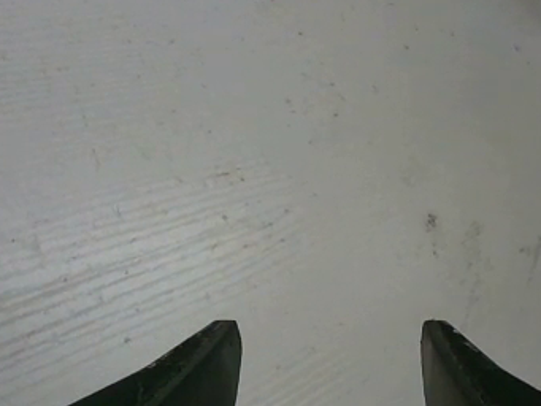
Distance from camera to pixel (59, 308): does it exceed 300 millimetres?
No.
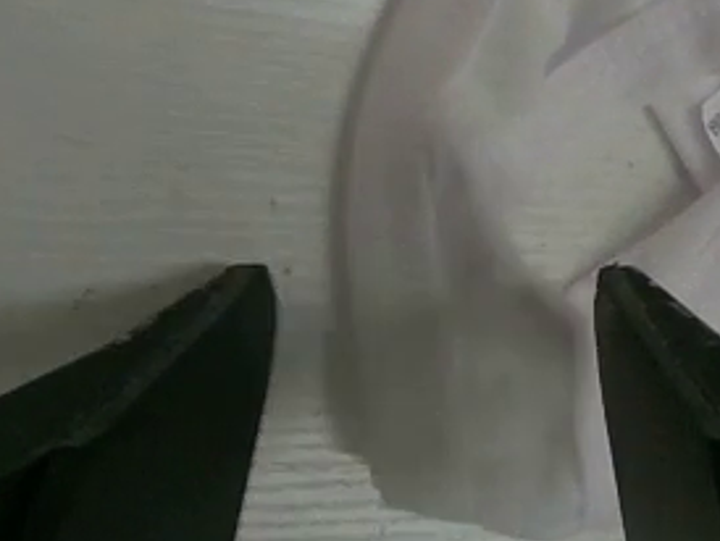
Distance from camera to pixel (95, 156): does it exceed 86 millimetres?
Yes.
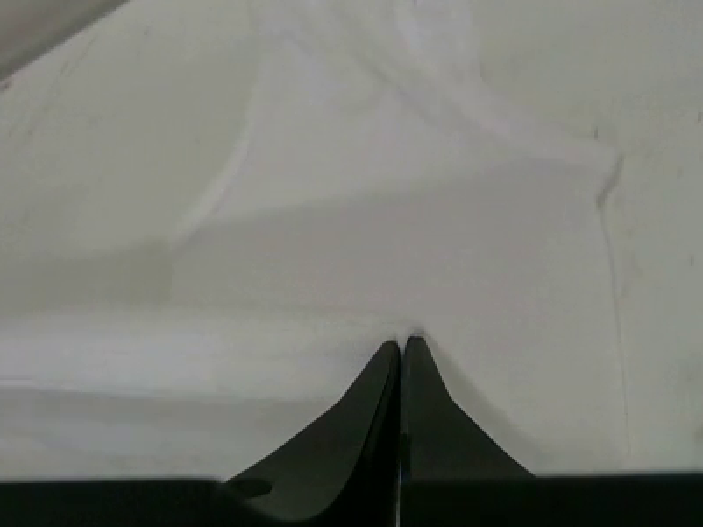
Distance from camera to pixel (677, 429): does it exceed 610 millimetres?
No.
